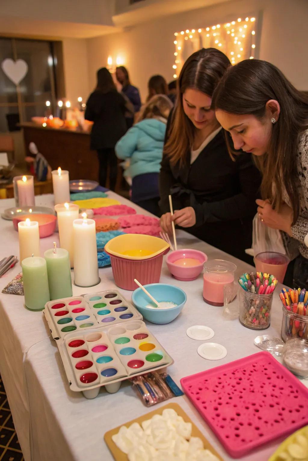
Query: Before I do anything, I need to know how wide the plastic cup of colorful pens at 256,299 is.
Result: Approximately 0.2 feet
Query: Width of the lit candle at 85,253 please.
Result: Approximately 0.2 feet
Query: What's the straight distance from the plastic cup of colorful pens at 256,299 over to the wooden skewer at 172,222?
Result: Approximately 1.6 feet
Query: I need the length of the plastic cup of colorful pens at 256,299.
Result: Approximately 0.4 feet
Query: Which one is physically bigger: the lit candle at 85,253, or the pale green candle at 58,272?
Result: The lit candle
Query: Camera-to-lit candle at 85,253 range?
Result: Approximately 4.7 feet
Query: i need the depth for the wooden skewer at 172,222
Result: Approximately 5.6 feet
